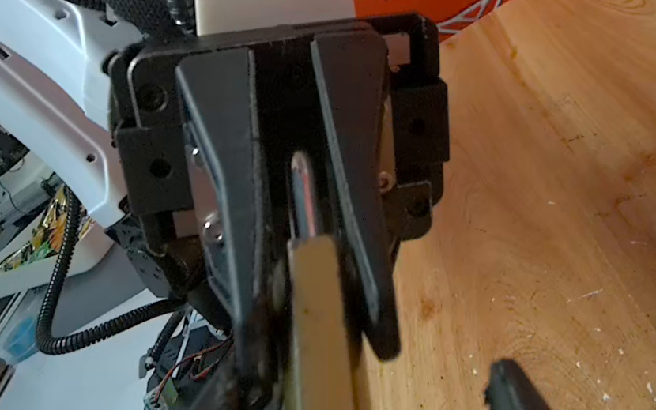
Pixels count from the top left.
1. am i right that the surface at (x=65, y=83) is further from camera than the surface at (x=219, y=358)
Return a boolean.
false
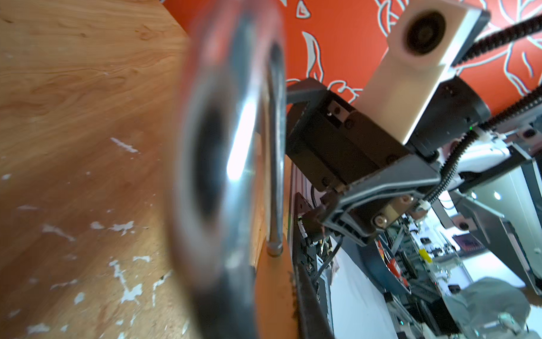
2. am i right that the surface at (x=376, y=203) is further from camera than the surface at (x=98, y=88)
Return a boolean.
false
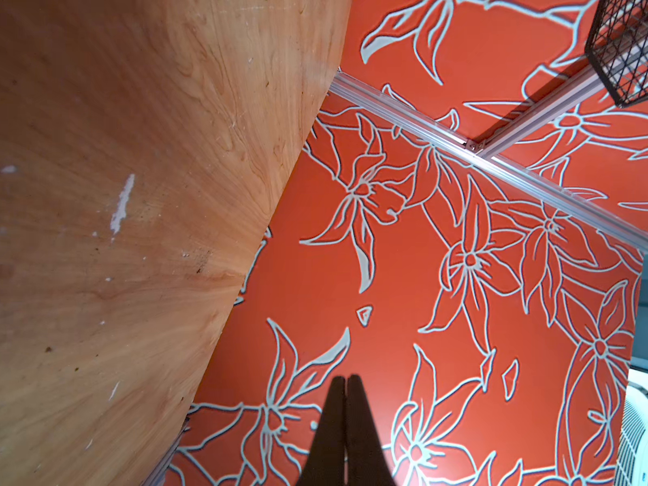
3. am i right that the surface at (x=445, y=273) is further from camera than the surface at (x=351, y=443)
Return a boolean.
true
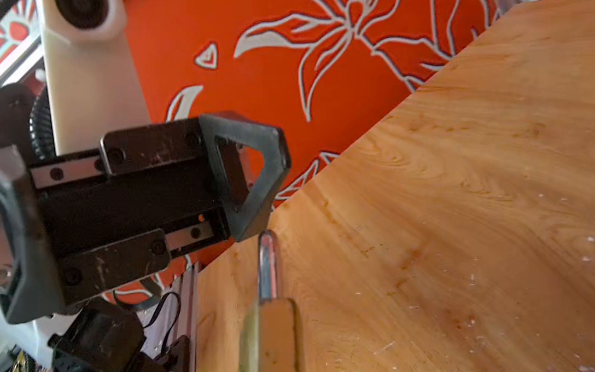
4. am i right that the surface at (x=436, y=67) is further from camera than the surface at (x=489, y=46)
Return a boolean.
true
